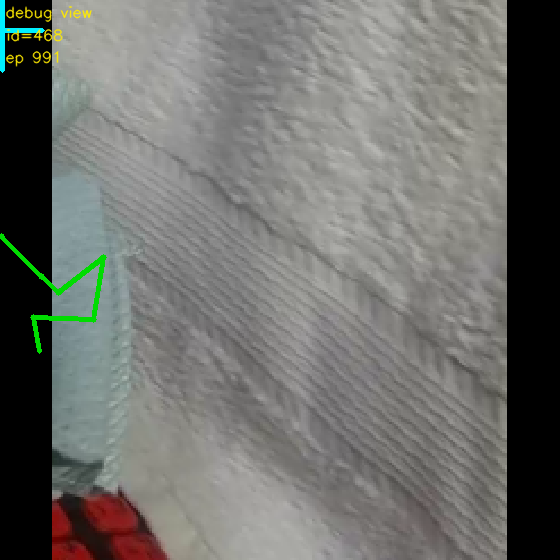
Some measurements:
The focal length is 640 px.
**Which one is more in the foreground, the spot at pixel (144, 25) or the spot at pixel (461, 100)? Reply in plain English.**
The nearer to the camera, of the spot at pixel (144, 25) and the spot at pixel (461, 100), is the spot at pixel (461, 100).

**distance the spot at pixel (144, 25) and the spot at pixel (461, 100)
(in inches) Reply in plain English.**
The distance of the spot at pixel (144, 25) from the spot at pixel (461, 100) is about 6 inches.

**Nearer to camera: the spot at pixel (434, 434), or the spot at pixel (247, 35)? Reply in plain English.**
Of the two, the spot at pixel (434, 434) and the spot at pixel (247, 35), the one nearest the camera is the spot at pixel (434, 434).

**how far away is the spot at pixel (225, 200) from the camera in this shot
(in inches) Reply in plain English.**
The scene depth at the spot at pixel (225, 200) is 9 inches.

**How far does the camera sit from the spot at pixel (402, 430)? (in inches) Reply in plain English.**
From the lens, the spot at pixel (402, 430) is about 7 inches away.

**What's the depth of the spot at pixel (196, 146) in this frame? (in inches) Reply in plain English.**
The spot at pixel (196, 146) lies at roughly 9 inches from the camera.

